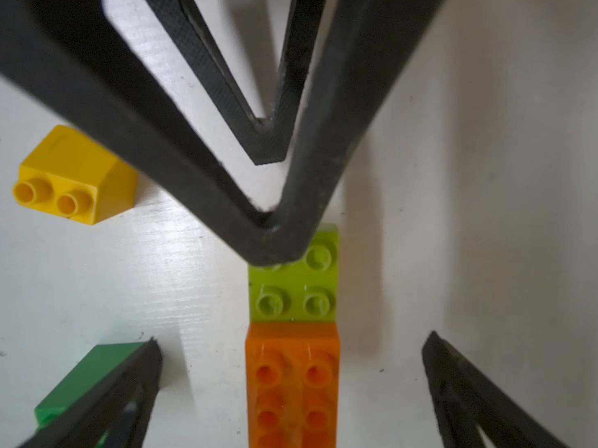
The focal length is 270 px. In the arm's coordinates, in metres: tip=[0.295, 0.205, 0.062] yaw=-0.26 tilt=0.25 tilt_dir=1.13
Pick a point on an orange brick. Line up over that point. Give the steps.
Orange brick: at (292, 353)
Spot straight below the gripper: (287, 360)
Gap right in the picture ~ 0.002 m
Gap up in the picture ~ 0.006 m
Picture right, in the arm's axes = (cos(yaw), sin(yaw)) = (cos(-0.26), sin(-0.26)) = (0.966, -0.257)
Picture up, in the arm's axes = (-sin(yaw), cos(yaw)) = (0.257, 0.966)
Move = gap right * picture right + gap up * picture up = 0.002 * (0.966, -0.257) + 0.006 * (0.257, 0.966) = (0.003, 0.005) m
Goal = tip + move = (0.295, 0.205) + (0.003, 0.005) = (0.298, 0.210) m
Distance to move = sqrt(0.003**2 + 0.005**2) = 0.006 m
Lined up already (within 0.02 m)? 0.006 < 0.02, so yes
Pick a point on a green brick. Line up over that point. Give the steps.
Green brick: at (104, 358)
Spot straight below the gripper: (287, 360)
Gap right in the picture ~ -0.096 m
Gap up in the picture ~ -0.037 m
Picture right, in the arm's axes = (cos(yaw), sin(yaw)) = (cos(-0.26), sin(-0.26)) = (0.966, -0.257)
Picture up, in the arm's axes = (-sin(yaw), cos(yaw)) = (0.257, 0.966)
Move = gap right * picture right + gap up * picture up = -0.096 * (0.966, -0.257) + (-0.037) * (0.257, 0.966) = (-0.102, -0.011) m
Goal = tip + move = (0.295, 0.205) + (-0.102, -0.011) = (0.193, 0.194) m
Distance to move = sqrt((-0.102)**2 + (-0.011)**2) = 0.103 m
Lined up already (within 0.02 m)? 0.103 >= 0.02, so no
